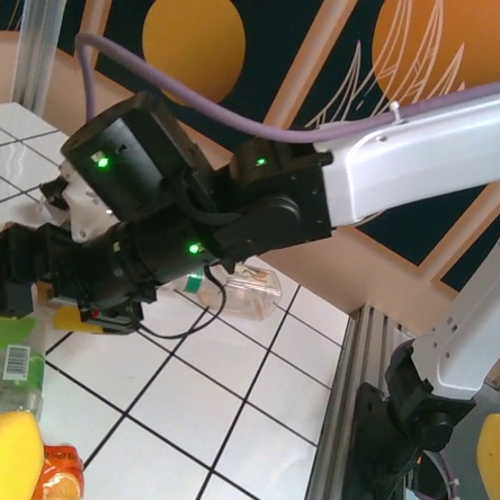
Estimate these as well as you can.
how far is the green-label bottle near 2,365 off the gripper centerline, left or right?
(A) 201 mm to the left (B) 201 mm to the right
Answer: (A)
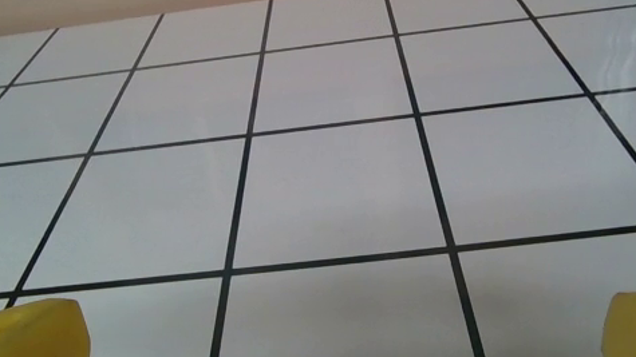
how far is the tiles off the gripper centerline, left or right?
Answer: 2 mm to the left
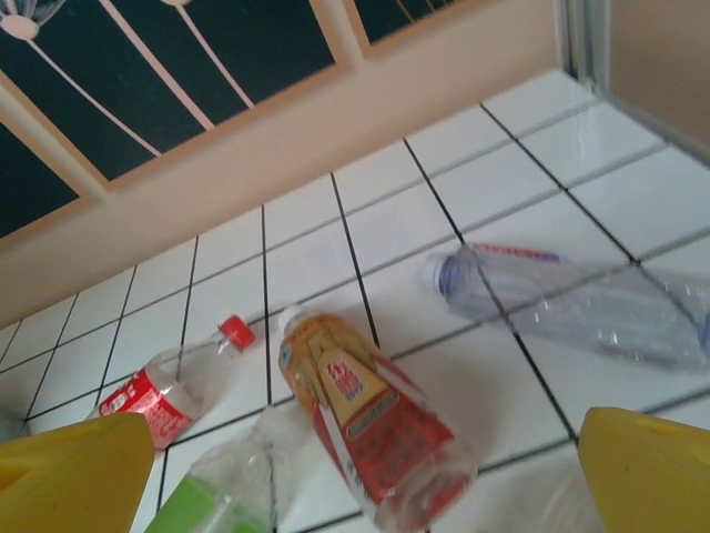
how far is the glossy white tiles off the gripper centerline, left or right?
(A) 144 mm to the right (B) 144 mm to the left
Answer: (A)
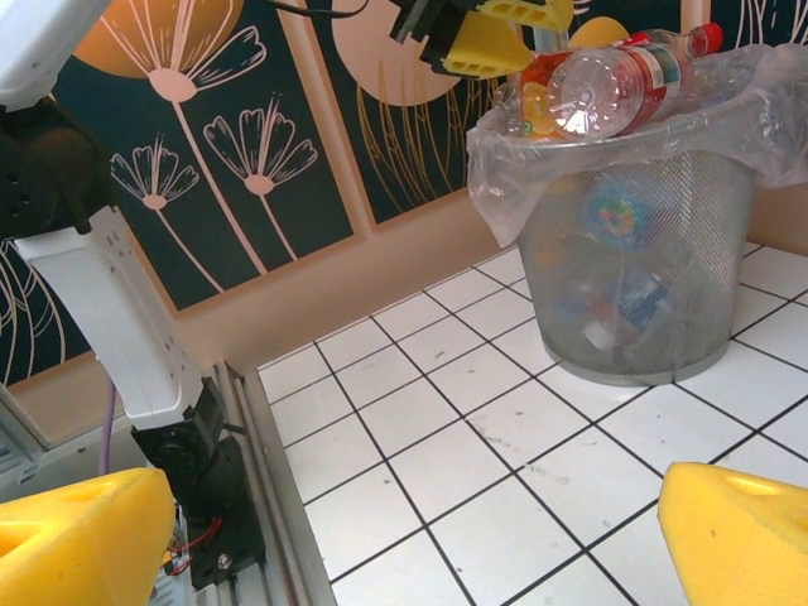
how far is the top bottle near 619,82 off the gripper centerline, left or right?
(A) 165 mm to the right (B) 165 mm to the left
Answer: (A)
